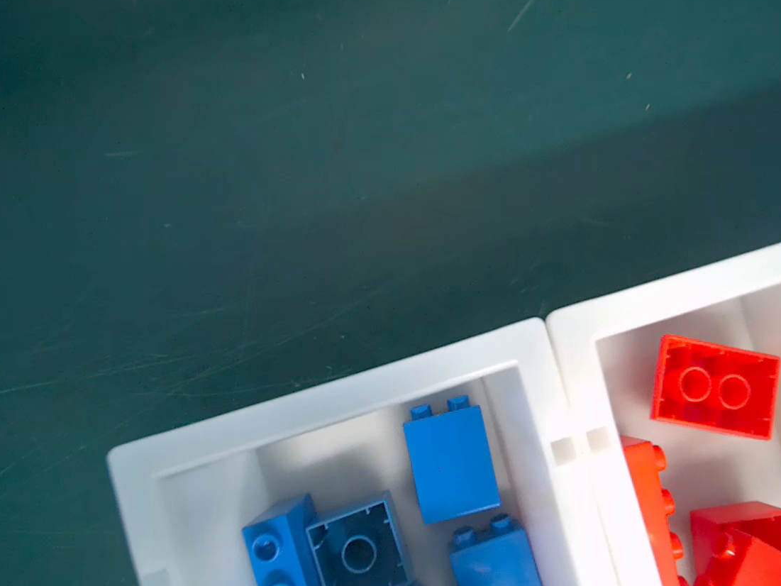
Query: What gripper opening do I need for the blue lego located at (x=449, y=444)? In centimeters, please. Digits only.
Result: 3
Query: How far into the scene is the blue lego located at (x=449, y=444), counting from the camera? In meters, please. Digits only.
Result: 0.19
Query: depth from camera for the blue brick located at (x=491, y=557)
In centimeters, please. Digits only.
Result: 19
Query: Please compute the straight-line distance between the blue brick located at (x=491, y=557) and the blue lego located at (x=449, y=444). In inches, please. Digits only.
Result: 2
